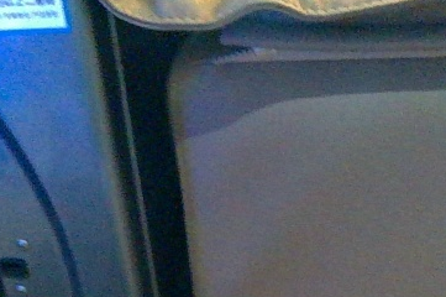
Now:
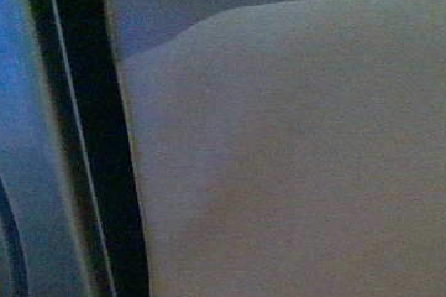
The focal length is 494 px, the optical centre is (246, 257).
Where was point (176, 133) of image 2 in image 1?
[226, 205]
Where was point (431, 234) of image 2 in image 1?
out of view
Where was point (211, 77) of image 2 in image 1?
[261, 159]
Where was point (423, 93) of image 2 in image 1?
out of view
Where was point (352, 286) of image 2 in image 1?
out of view
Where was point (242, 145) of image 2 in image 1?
[287, 218]
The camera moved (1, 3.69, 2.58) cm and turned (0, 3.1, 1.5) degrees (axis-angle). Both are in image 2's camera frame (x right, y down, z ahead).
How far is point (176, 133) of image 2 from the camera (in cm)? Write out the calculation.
In image 1: (226, 205)
Lens distortion: small
Without the rotation = (226, 205) rotated by (0, -3.1, -1.5) degrees = (198, 206)
Disparity in y = 206 - 133 = 73 px
Pixels from centre = 206 - 257 = -51 px
Depth = (focal length × move down - pixels from centre × move ahead) / disparity = (494 × 3.69 - (-51) × 2.58) / 73 = (1822.86 - (-131.58)) / 73 = 1954.44 / 73 = 26.8 cm
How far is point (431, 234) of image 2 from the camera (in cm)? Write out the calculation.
In image 1: out of view, so can't triangulate
Estimated depth ≈ 28.4 cm
